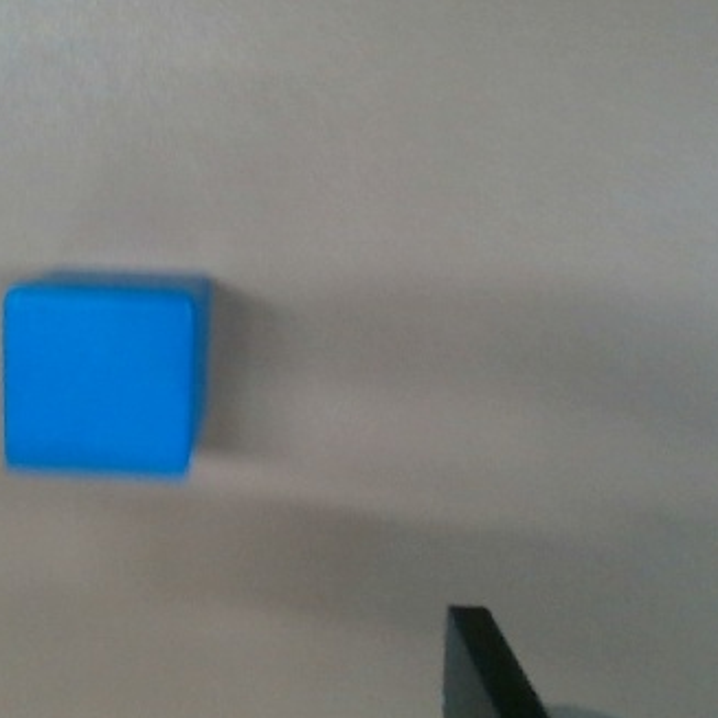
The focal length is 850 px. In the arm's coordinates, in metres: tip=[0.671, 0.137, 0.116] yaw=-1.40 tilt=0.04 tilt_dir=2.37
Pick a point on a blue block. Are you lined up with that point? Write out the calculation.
Blue block: pixel (102, 348)
Going straight down, the gripper lands at: (235, 452)
Error right in the image ≈ -0.031 m
Error up in the image ≈ 0.044 m
Image right, in the arm's axes = (cos(yaw), sin(yaw)) = (cos(-1.40), sin(-1.40)) = (0.170, -0.985)
Image up, in the arm's axes = (-sin(yaw), cos(yaw)) = (0.985, 0.170)
Move = error right * image right + error up * image up = -0.031 * (0.170, -0.985) + 0.044 * (0.985, 0.170) = (0.038, 0.038) m
Target = tip + move = (0.671, 0.137) + (0.038, 0.038) = (0.709, 0.175) m
Distance to move = sqrt(0.038^2 + 0.038^2) = 0.054 m
Lined up (within 0.02 m)? 0.054 >= 0.02, so no
